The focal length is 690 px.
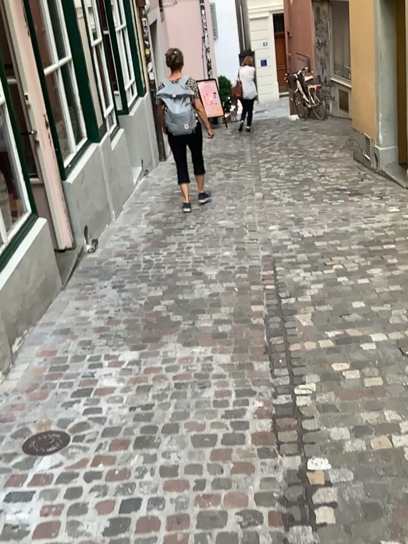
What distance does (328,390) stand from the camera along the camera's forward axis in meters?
3.13

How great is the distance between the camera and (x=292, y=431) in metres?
2.82

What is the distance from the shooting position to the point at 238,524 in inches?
89.7

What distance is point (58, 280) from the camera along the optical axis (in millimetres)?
4931

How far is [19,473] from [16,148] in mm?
2399

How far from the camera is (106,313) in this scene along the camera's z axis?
4323 mm

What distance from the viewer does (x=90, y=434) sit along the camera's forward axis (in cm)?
290

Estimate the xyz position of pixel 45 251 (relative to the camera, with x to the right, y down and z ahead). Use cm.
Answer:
(-105, -13, 463)

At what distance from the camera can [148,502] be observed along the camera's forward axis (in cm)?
243

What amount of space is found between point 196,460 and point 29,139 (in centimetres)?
278

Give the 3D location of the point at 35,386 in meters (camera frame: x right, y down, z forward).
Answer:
(-0.81, 0.55, 3.38)

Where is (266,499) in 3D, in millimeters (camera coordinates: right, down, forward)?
(221, 794, 2401)

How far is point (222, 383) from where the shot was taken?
3295 millimetres

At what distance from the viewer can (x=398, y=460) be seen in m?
2.53
